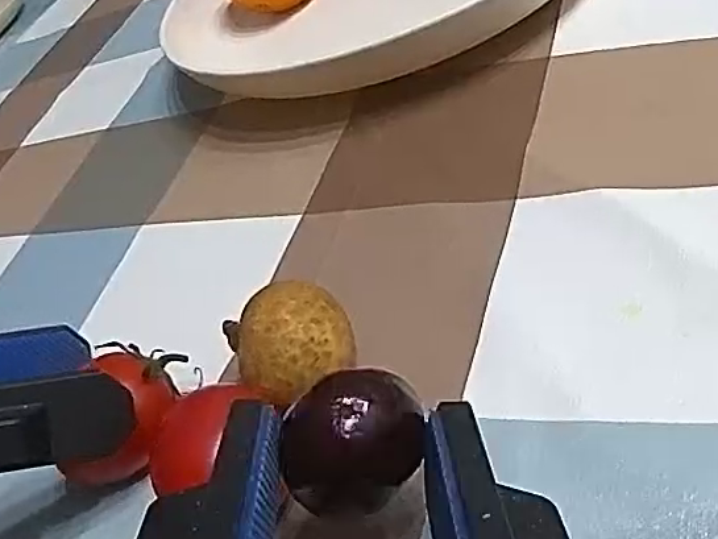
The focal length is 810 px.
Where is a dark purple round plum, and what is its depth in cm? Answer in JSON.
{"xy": [353, 439], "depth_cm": 12.1}
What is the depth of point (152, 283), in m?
0.237
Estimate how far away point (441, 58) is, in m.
0.241
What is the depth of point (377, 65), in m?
0.237
